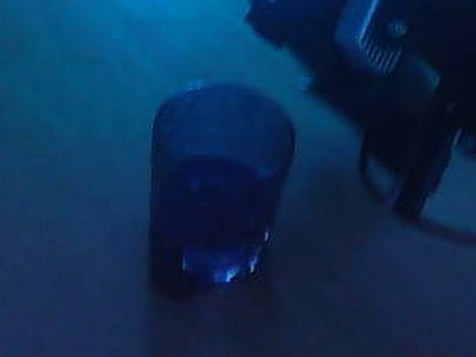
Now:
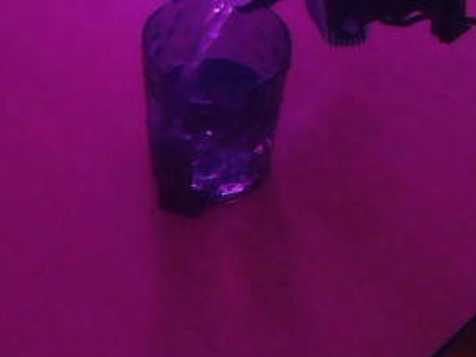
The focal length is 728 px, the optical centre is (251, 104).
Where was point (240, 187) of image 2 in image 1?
[234, 273]
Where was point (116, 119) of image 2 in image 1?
[119, 196]
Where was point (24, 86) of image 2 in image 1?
[33, 157]
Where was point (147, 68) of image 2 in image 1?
[155, 152]
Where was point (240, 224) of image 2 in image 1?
[233, 311]
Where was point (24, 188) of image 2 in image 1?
[24, 260]
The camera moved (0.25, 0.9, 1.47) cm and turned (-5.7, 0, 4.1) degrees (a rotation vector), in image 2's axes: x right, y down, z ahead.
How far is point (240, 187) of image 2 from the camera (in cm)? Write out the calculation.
Same point in image 1: (234, 273)
Lens distortion: small
With the camera's turn undone = (234, 273) rotated by (5.7, 0, -4.1) degrees = (244, 199)
Disparity in y = 199 - 187 = 12 px
Pixels from centre = 199 - 104 = 95 px
Depth = (focal length * move down - pixels from centre * move ahead) / disparity = (728 * 0.9 - 95 * 1.47) / 12 = (655.2 - 139.65) / 12 = 515.55 / 12 = 43.0 cm
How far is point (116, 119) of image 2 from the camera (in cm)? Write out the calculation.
Same point in image 1: (119, 196)
Lens distortion: small
With the camera's turn undone = (119, 196) rotated by (5.7, 0, -4.1) degrees = (124, 132)
Disparity in y = 132 - 119 = 13 px
Pixels from centre = 132 - 104 = 28 px
Depth = (focal length * move down - pixels from centre * move ahead) / disparity = (728 * 0.9 - 28 * 1.47) / 13 = (655.2 - 41.16) / 13 = 614.04 / 13 = 47.2 cm
